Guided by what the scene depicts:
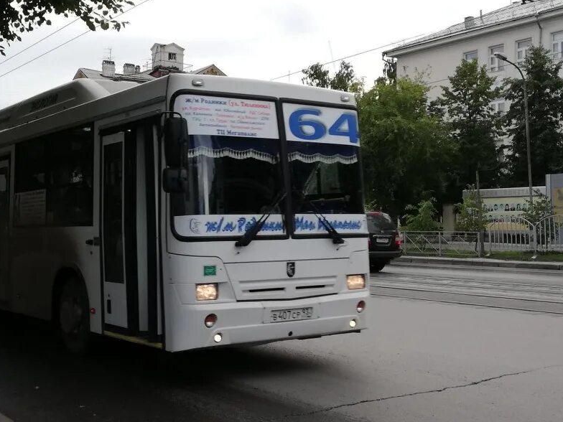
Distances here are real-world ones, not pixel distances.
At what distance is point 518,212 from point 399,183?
13288 millimetres

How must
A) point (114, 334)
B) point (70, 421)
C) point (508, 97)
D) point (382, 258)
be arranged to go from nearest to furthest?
point (70, 421), point (114, 334), point (382, 258), point (508, 97)

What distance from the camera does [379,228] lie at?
2356 centimetres

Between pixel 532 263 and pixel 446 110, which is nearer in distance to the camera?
pixel 532 263

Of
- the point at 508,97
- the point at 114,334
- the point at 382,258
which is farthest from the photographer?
the point at 508,97

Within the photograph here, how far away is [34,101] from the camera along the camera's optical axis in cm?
1044

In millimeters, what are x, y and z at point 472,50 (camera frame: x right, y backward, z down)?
(14246, -60463, -12015)

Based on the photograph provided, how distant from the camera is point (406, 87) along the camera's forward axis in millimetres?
45465

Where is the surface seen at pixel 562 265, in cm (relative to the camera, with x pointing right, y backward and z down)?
(869, -2549, 167)

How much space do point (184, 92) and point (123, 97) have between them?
0.91m

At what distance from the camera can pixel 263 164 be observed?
7507mm

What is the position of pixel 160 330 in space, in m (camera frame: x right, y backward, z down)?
(-1.10, -7.18, 1.08)

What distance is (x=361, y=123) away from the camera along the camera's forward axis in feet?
142

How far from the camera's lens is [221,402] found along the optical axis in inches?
268

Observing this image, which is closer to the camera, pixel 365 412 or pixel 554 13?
pixel 365 412

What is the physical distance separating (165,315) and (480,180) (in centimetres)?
4501

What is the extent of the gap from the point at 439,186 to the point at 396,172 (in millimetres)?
4457

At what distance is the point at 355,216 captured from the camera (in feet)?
27.0

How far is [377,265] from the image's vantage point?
2352 cm

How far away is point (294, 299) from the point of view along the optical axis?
7.62 metres

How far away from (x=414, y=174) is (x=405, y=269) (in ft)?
69.0

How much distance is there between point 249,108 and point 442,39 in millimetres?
57039

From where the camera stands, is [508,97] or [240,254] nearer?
[240,254]
